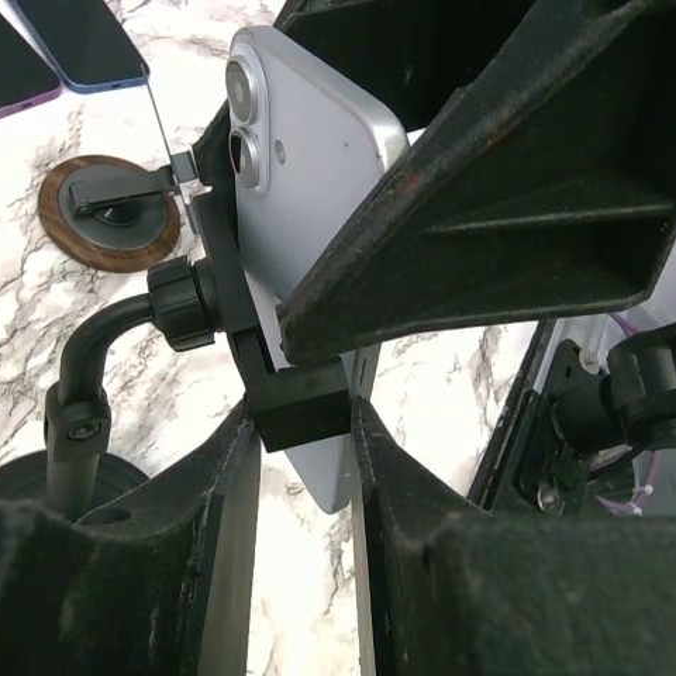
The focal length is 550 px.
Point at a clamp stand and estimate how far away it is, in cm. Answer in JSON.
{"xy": [126, 231], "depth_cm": 37.6}
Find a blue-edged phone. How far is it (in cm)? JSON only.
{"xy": [79, 34], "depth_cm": 42.6}
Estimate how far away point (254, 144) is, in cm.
13.4
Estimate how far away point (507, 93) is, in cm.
8.7
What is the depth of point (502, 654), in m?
0.030
